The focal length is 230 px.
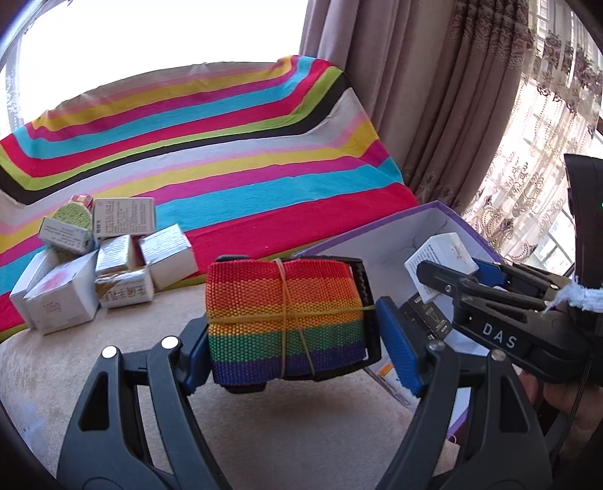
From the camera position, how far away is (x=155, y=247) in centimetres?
17.2

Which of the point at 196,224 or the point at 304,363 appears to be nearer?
the point at 304,363

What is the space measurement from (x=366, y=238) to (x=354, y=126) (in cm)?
26.2

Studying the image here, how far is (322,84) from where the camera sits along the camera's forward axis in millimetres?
447

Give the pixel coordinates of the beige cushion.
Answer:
(60, 371)

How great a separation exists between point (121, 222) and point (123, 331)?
0.357 feet

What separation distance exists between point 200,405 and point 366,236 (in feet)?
0.859

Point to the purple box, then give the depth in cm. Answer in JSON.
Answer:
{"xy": [377, 241], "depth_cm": 32.4}

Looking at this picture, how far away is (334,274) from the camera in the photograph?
101mm

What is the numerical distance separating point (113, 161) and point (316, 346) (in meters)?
0.496

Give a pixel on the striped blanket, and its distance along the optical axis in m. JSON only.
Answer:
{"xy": [226, 170], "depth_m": 0.336}

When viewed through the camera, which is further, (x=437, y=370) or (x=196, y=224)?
(x=196, y=224)

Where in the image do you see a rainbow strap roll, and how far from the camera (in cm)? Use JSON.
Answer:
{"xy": [283, 320], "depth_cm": 8.2}

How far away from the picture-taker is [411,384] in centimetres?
6.2

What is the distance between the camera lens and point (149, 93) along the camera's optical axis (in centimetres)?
42.3

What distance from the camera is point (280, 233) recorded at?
25.6cm

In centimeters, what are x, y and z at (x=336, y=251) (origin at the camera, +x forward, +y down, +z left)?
(27.3, 1.8, -3.8)

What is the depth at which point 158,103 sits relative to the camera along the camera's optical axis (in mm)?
441

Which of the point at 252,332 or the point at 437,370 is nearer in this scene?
the point at 437,370

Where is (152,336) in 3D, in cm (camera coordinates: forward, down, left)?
(10.8, 6.1, 9.2)

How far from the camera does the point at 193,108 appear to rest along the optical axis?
477 mm
